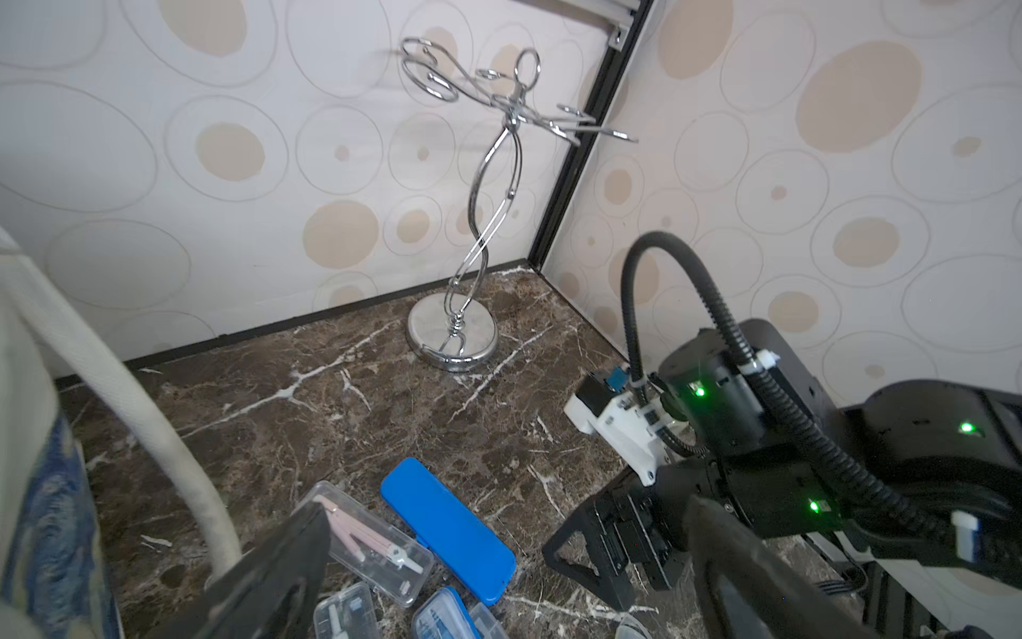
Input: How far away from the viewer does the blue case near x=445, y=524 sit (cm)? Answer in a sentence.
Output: The range from the camera to the blue case near x=445, y=524 is 36.7 centimetres.
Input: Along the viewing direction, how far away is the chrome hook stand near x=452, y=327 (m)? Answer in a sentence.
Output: The chrome hook stand near x=452, y=327 lies at roughly 0.548 metres from the camera.
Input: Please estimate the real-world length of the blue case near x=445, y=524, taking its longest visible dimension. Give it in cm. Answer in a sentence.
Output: The longest side of the blue case near x=445, y=524 is approximately 15.7 centimetres.
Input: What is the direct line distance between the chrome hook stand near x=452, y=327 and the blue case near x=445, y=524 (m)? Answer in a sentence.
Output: Taking depth into account, the chrome hook stand near x=452, y=327 and the blue case near x=445, y=524 are 0.260 metres apart.
